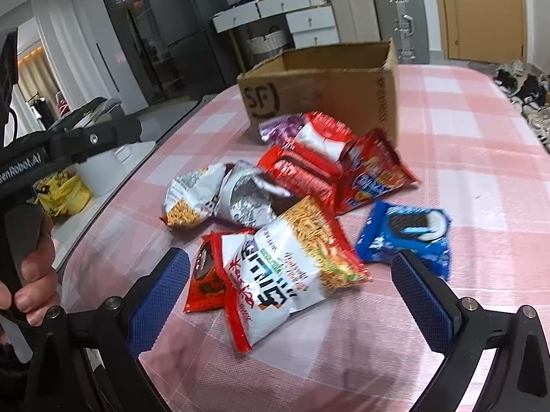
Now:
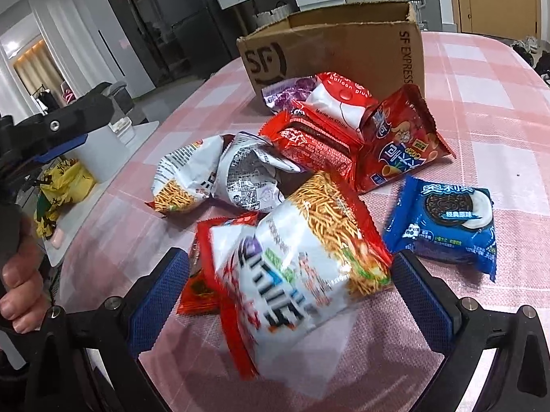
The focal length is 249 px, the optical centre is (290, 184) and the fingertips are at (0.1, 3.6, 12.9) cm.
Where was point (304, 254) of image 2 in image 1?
[289, 254]
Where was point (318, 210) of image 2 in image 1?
[301, 222]
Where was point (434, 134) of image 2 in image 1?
[400, 166]
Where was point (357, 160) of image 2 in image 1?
[337, 187]
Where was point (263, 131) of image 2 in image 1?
[260, 162]
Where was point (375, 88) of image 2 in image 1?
[355, 124]
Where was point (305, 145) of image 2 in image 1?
[294, 175]
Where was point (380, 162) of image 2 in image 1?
[354, 189]
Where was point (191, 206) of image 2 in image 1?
[196, 222]
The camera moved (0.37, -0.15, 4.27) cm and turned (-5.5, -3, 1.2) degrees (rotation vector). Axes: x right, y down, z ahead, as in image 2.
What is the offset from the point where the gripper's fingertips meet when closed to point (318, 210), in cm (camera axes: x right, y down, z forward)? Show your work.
In image 1: (301, 222)
Lens distortion: too large to triangulate
Estimated depth: about 12.0 cm
Right of the camera = (x - centre x) * depth / focal length = (318 - 290) * 12.0 / 249 = 1.3 cm
Down from the camera = (y - centre y) * depth / focal length = (210 - 184) * 12.0 / 249 = 1.3 cm
From the fingertips = (right, down, depth) - fingertips = (1.3, 1.3, 12.0) - (0.1, 3.6, 12.9) = (1.2, -2.3, -0.9) cm
If I closed now, would that point be between the fingertips? no
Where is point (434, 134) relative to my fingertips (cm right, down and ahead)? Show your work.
In image 1: (400, 166)
Lens distortion: too large to triangulate
Estimated depth: about 15.3 cm
Right of the camera: about 10.3 cm
Down from the camera: about -3.5 cm
From the fingertips = (right, down, depth) - fingertips = (10.3, -3.5, 15.3) - (0.1, 3.6, 12.9) = (10.2, -7.1, 2.4) cm
If I closed now, would that point be between the fingertips? no
